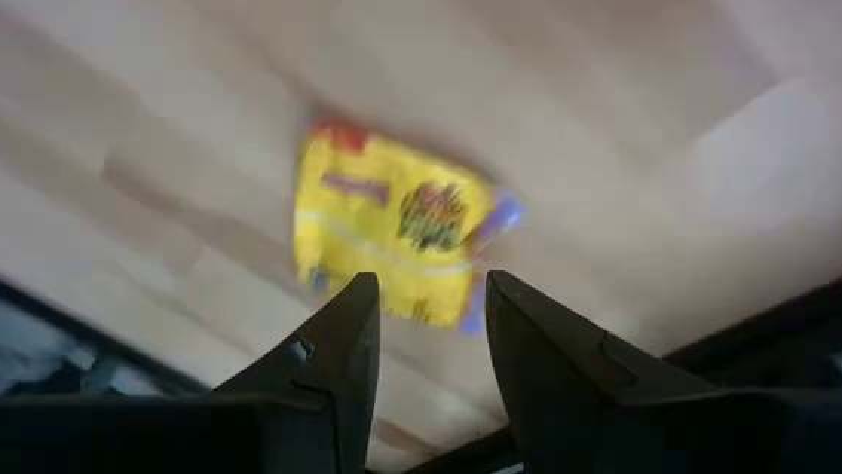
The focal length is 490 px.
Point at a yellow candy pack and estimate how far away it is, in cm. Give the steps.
Position in the image: (392, 205)
Opposite edges: (295, 197), (472, 250)
Span in the image = √((472 - 295)² + (250 - 197)²) = 185 px
Real span ≈ 6.6 cm
Distance = focal length · real span / span in the image = 490 · 6.6 / 185 = 17.5 cm
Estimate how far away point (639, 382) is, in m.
0.062
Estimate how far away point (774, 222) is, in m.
0.157
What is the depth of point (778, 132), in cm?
13.9
